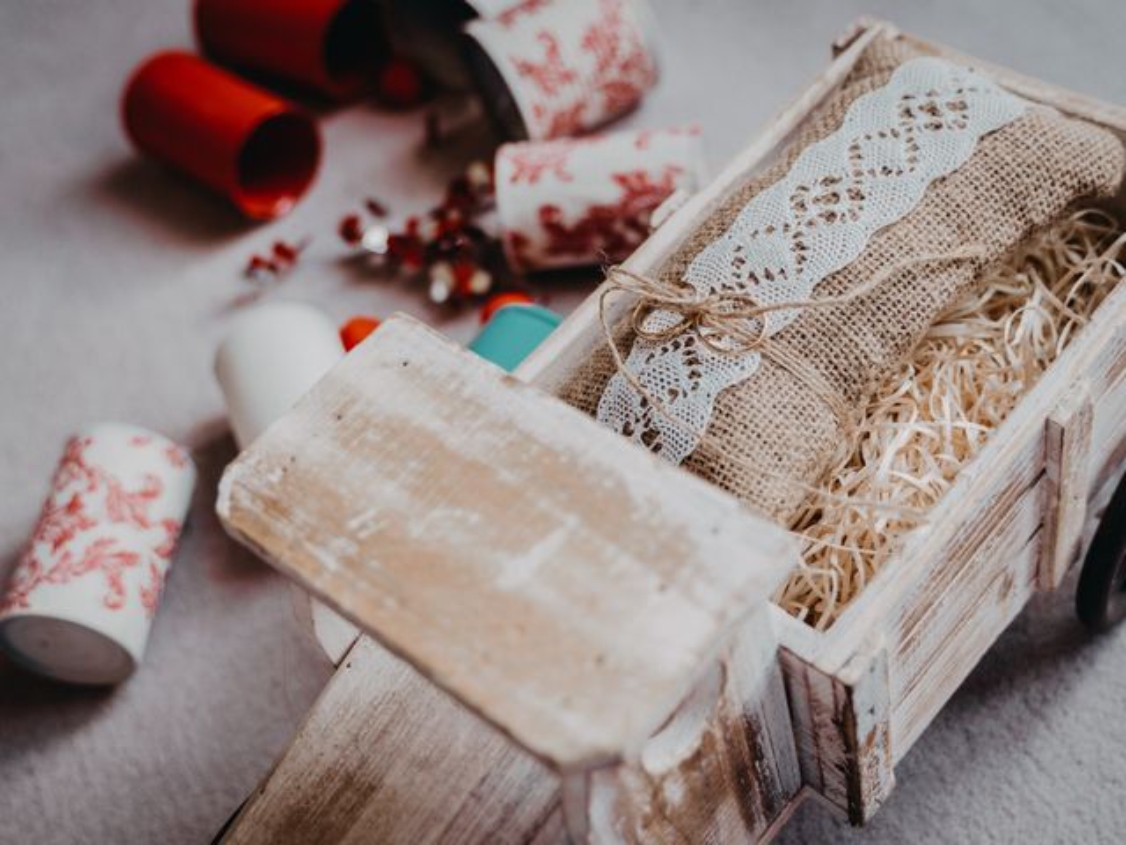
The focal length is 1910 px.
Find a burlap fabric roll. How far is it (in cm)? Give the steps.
Pixel: (889, 314)
Opposite edges: (683, 462), (1058, 113)
Apparent size = √((1058 - 683)² + (462 - 113)²) = 512 px
Physical size ≈ 14.6 cm
Distance from the camera = focal length · physical size / apparent size = 1910 · 14.6 / 512 = 54.5 cm
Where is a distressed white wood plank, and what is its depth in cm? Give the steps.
Pixel: (504, 541)
Opposite edges: (271, 430), (720, 646)
Apparent size = √((720 - 271)² + (646 - 430)²) = 498 px
Physical size ≈ 11.4 cm
Distance from the camera = focal length · physical size / apparent size = 1910 · 11.4 / 498 = 43.7 cm
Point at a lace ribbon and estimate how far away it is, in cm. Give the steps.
Pixel: (792, 250)
Opposite edges: (616, 430), (975, 74)
Apparent size = √((975 - 616)² + (430 - 74)²) = 506 px
Physical size ≈ 14.4 cm
Distance from the camera = focal length · physical size / apparent size = 1910 · 14.4 / 506 = 54.4 cm
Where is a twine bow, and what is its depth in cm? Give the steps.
Pixel: (739, 333)
Opposite edges: (602, 330), (982, 256)
Apparent size = √((982 - 602)² + (330 - 256)²) = 387 px
Physical size ≈ 10.7 cm
Distance from the camera = focal length · physical size / apparent size = 1910 · 10.7 / 387 = 52.8 cm
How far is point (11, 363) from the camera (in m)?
0.809
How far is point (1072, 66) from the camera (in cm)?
80.7
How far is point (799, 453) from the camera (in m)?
0.523
